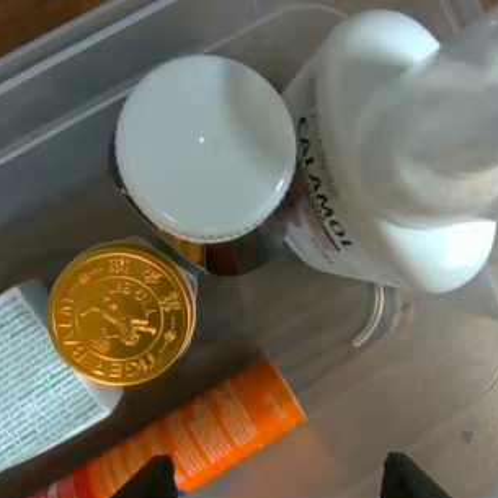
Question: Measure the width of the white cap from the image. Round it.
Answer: 3 cm

